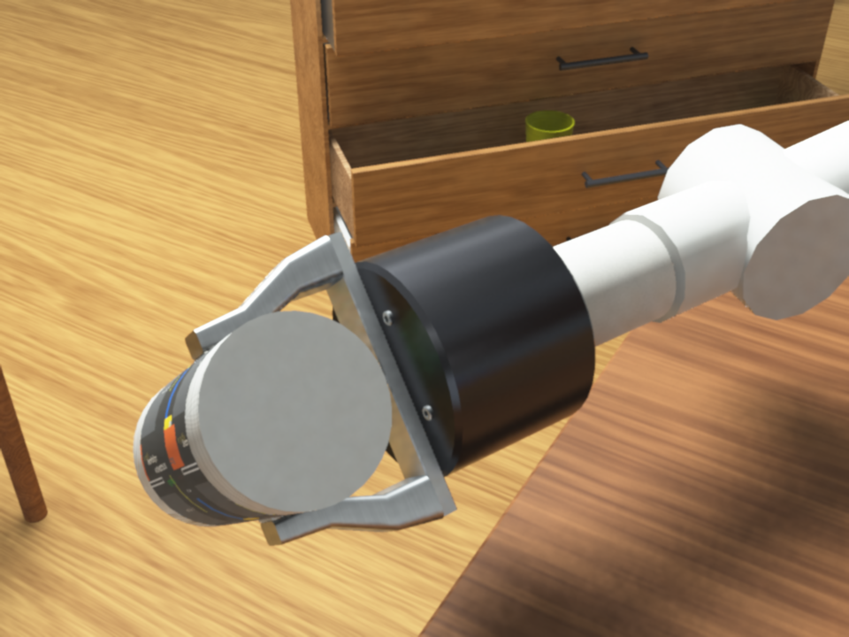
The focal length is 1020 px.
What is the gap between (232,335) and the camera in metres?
0.263

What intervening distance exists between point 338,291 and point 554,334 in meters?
0.075

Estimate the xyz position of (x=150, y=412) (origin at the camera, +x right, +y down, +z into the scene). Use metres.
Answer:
(-0.086, 0.029, 0.320)

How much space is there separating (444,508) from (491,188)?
1.184m

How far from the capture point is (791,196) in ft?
1.333

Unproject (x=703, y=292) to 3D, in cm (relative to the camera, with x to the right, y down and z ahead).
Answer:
(11.0, -1.0, 40.5)

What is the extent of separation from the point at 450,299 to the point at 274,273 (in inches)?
2.32

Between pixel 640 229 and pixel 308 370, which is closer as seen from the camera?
pixel 308 370

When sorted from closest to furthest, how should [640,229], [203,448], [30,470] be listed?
[203,448] → [640,229] → [30,470]

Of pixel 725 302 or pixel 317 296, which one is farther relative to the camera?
pixel 317 296

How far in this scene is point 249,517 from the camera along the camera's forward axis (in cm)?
28.6

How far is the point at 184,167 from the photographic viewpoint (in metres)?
1.963

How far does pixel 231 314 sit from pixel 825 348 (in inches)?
13.22

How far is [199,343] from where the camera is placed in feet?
1.055

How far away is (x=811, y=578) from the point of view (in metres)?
0.410

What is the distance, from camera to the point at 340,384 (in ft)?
0.895

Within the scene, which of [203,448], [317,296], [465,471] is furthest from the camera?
[317,296]

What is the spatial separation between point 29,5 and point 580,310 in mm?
2669

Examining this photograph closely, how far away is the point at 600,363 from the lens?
4.905 feet

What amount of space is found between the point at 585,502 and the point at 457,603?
77mm

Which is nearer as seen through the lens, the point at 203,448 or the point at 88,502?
the point at 203,448

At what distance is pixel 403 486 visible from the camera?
0.339 meters

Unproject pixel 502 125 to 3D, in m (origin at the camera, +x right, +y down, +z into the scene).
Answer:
(0.128, -0.316, 1.674)
